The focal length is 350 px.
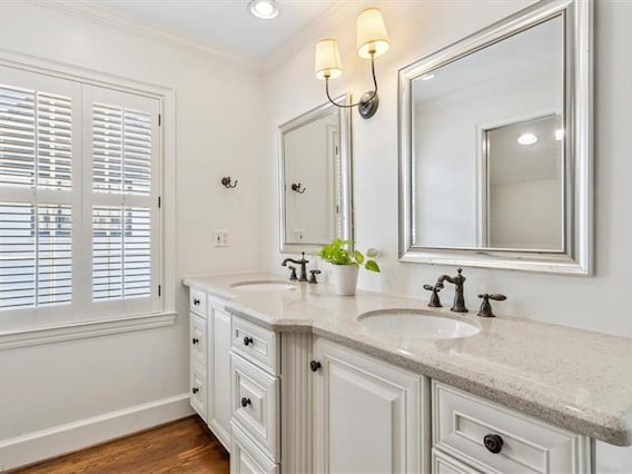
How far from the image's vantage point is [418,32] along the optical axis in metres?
1.51

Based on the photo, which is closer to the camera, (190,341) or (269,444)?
(269,444)

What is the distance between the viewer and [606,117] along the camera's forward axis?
999 mm

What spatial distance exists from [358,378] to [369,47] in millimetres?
1344

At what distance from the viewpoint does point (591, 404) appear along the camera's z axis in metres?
0.60

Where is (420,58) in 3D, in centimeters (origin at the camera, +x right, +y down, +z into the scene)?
(44, -76, 150)

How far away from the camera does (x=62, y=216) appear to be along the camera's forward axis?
188 centimetres

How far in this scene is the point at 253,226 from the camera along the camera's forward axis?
8.54 ft

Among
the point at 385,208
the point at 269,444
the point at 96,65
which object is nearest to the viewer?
the point at 269,444

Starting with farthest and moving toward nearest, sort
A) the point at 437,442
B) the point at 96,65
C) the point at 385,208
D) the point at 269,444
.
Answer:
the point at 96,65 > the point at 385,208 > the point at 269,444 > the point at 437,442

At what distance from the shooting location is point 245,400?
1.42 metres

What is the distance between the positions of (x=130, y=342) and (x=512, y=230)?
2099mm

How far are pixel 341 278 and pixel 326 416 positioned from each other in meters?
0.60

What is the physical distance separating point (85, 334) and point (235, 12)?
199 centimetres

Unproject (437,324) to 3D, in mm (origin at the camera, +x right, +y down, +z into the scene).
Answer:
(444, 319, 1286)

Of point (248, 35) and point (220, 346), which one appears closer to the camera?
point (220, 346)

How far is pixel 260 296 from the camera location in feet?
5.29

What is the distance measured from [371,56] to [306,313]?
3.76ft

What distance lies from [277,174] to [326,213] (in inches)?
24.5

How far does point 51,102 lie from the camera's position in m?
1.86

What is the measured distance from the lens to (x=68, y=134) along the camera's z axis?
190cm

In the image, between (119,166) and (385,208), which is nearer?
(385,208)

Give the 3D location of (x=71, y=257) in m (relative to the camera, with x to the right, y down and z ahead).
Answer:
(-1.34, 0.11, 1.90)
